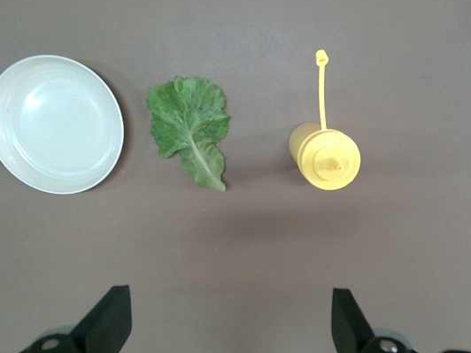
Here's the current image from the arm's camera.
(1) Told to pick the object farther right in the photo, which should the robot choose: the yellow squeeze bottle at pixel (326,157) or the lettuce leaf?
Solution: The yellow squeeze bottle.
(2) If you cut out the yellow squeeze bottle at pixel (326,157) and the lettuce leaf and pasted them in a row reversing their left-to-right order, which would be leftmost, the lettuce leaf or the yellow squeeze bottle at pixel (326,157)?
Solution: The yellow squeeze bottle.
